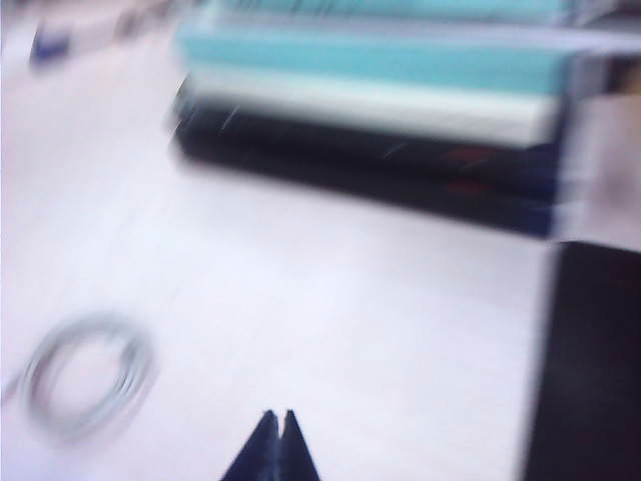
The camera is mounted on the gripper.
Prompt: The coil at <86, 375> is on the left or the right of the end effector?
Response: Left

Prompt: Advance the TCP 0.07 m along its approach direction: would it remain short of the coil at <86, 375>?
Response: Yes

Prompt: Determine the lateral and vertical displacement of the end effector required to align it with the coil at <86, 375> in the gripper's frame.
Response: 0.152 m to the left, 0.152 m down

